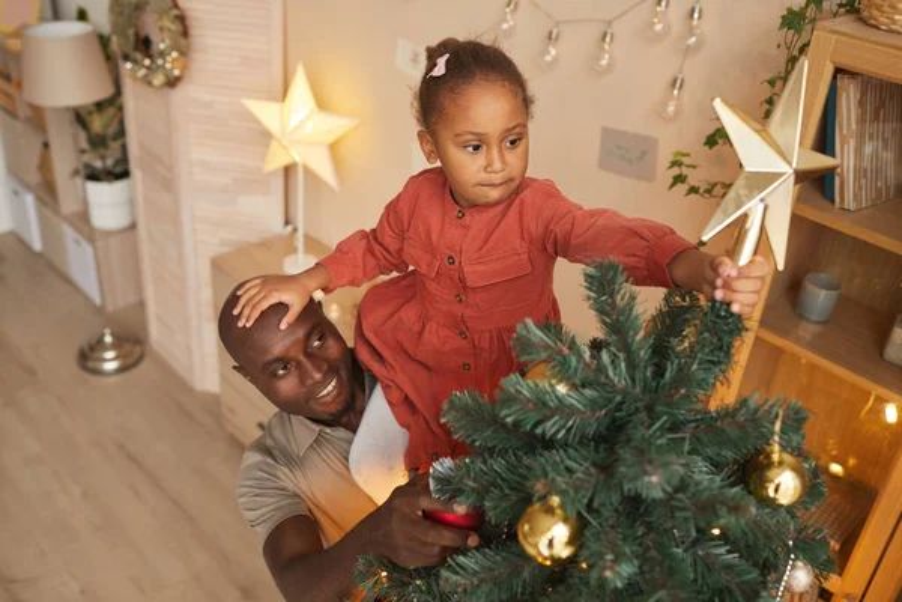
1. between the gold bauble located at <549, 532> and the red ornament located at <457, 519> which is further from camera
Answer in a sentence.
The red ornament is more distant.
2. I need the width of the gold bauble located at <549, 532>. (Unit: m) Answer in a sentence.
I'd say 0.07 meters.
